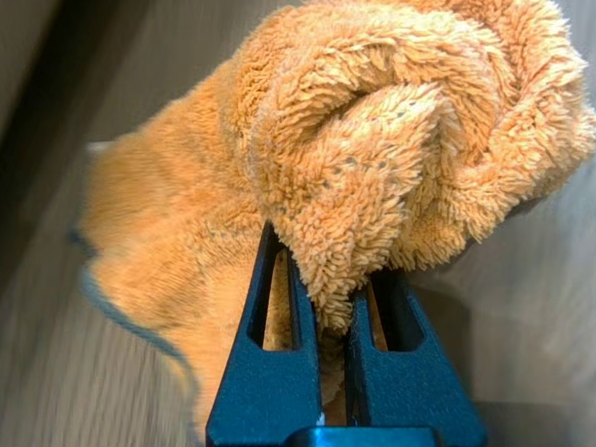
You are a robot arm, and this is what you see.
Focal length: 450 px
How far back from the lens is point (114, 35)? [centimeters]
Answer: 19.3
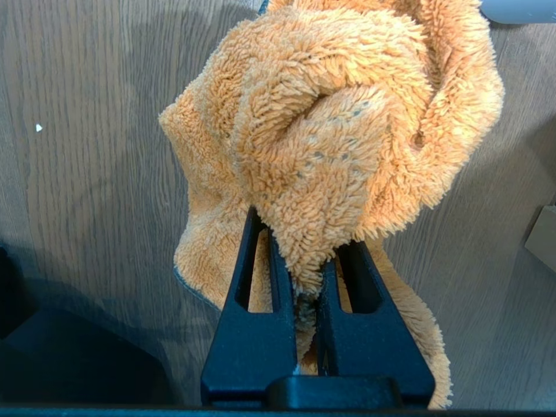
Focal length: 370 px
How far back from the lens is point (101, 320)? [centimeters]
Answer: 50.5
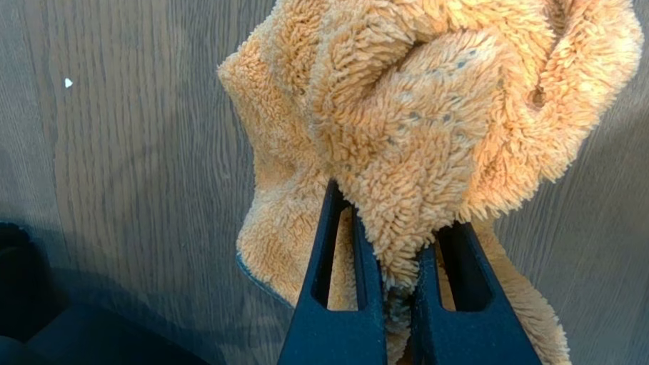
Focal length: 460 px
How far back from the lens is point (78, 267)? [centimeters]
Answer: 50.2
